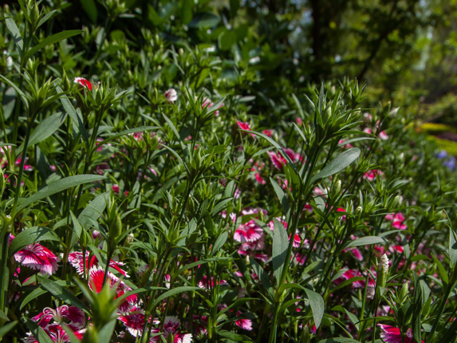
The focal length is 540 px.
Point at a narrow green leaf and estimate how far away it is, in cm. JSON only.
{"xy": [57, 187], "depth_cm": 25.1}
